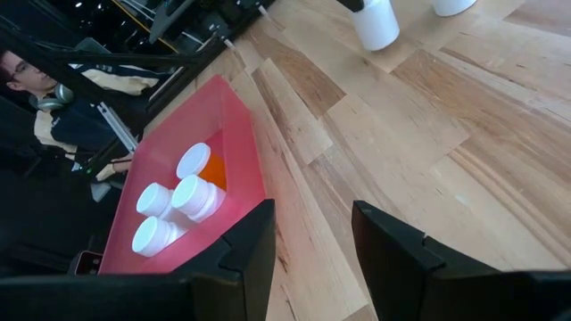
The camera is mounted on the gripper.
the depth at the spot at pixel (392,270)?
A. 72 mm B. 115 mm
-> A. 72 mm
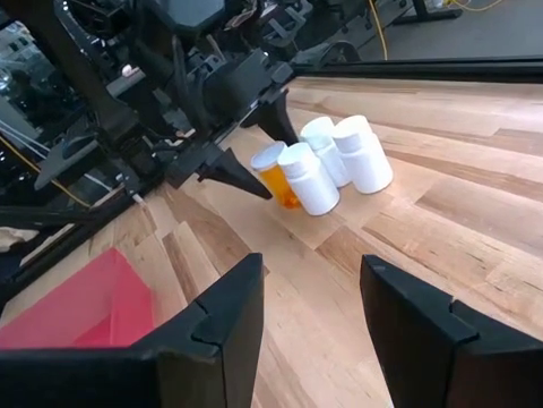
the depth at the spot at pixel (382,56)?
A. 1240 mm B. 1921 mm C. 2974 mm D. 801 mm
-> C. 2974 mm
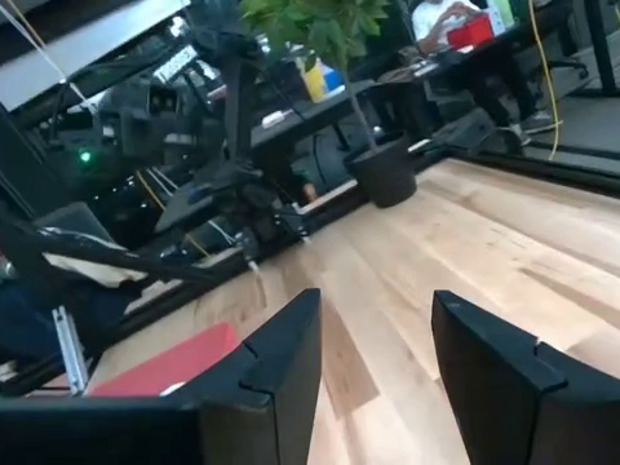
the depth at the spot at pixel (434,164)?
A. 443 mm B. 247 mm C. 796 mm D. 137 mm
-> C. 796 mm
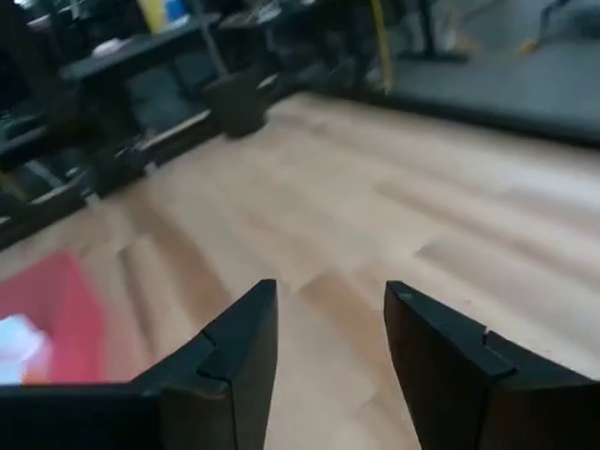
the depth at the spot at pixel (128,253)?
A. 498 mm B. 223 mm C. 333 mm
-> A. 498 mm
